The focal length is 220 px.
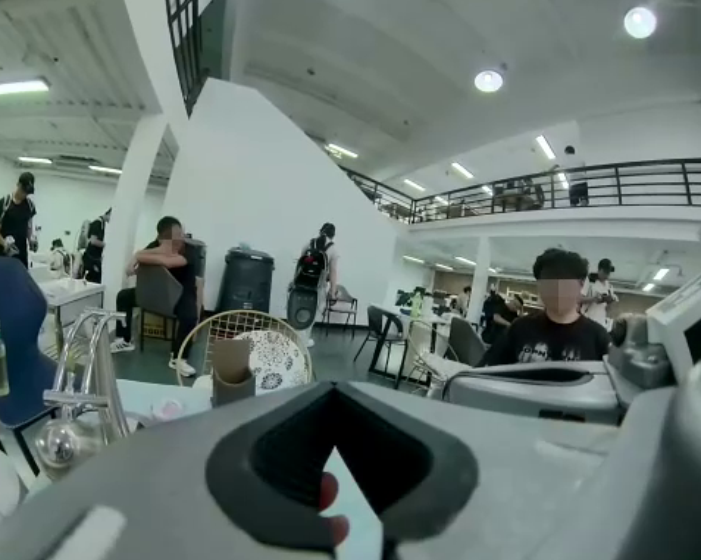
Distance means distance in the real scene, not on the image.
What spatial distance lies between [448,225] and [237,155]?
4.479 metres

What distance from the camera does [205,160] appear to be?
245.2 cm

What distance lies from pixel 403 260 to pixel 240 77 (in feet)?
21.859

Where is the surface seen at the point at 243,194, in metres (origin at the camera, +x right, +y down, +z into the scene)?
(-1.484, -1.194, 2.762)

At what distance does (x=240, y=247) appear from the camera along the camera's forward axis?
7.719 feet

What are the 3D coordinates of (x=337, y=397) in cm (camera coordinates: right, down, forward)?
(-0.6, 5.6, 9.9)

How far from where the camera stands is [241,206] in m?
2.767

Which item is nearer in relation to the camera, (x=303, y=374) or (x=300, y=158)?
(x=303, y=374)

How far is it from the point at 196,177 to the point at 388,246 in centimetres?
332.8

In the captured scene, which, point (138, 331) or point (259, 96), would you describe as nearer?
point (138, 331)

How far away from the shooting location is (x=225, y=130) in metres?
2.529

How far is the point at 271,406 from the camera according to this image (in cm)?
7.7

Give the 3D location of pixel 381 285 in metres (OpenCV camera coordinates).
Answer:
(0.568, 0.109, 4.079)

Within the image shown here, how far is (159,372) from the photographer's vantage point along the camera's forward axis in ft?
3.921

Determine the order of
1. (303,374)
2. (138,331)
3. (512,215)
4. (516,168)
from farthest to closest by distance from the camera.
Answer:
(516,168)
(512,215)
(138,331)
(303,374)

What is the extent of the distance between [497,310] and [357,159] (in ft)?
20.703

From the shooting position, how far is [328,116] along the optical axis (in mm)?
5538

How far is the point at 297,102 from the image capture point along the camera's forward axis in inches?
199.30

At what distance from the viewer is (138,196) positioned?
1.592 metres

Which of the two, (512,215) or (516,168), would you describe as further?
(516,168)

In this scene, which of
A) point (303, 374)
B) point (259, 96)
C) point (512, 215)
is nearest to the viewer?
point (303, 374)

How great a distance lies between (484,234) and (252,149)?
179.83 inches

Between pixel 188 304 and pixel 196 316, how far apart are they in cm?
11.2
